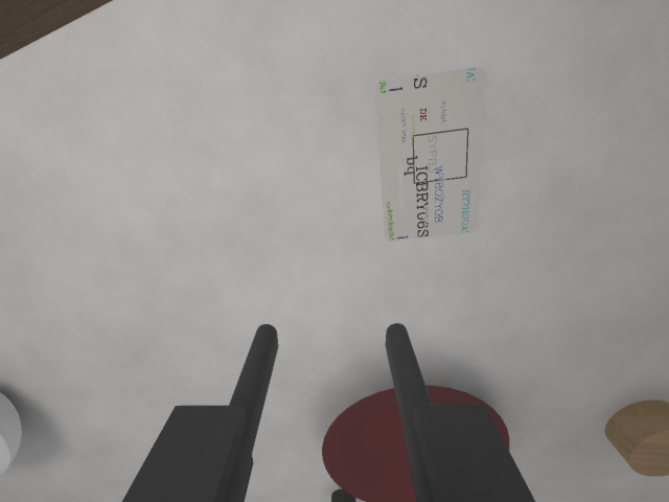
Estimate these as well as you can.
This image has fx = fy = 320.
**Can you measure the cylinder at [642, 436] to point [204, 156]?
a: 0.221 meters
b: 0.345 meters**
b: 0.345 meters

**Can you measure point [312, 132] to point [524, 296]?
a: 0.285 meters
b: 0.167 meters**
b: 0.167 meters

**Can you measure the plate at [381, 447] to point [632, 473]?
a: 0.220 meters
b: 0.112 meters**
a: 0.220 meters

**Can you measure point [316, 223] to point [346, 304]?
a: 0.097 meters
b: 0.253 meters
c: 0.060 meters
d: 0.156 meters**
c: 0.060 meters

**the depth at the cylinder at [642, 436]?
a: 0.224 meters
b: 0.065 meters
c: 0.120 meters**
a: 0.224 meters

